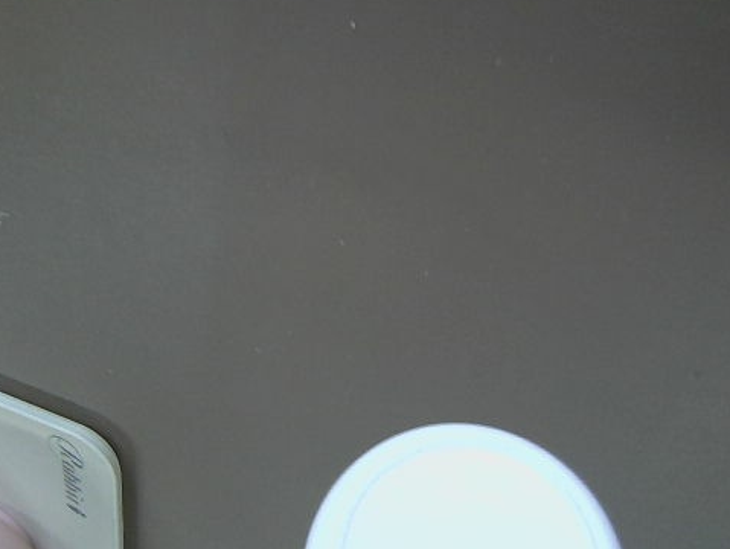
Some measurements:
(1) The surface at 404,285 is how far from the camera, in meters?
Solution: I'd estimate 0.341 m.
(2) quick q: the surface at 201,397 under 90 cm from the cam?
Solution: yes
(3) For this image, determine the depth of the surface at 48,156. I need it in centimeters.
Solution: Maybe 36.9 cm.
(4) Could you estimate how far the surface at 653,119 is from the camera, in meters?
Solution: Looks like 0.262 m.
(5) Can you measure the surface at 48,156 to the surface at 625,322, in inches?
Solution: Straight line: 11.6 in.
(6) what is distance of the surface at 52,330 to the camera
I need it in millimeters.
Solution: Roughly 445 mm from the viewpoint.
